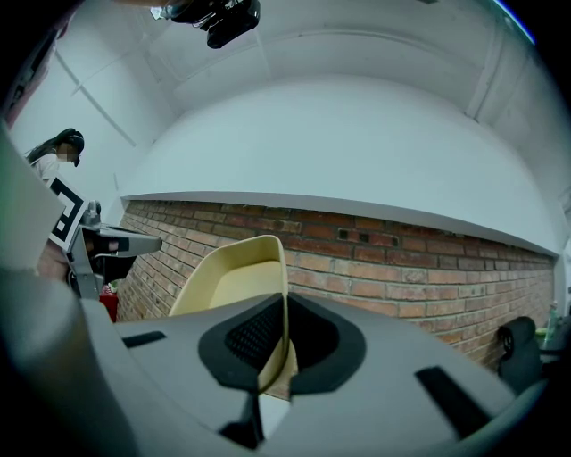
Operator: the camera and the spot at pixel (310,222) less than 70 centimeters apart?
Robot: yes
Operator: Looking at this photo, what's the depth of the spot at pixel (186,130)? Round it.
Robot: 85 centimeters
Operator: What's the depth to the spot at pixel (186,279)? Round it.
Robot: 51 centimeters
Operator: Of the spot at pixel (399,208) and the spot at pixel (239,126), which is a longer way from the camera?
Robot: the spot at pixel (239,126)
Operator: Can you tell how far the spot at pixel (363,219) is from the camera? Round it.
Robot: 45 centimeters
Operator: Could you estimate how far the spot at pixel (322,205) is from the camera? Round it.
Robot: 41 centimeters
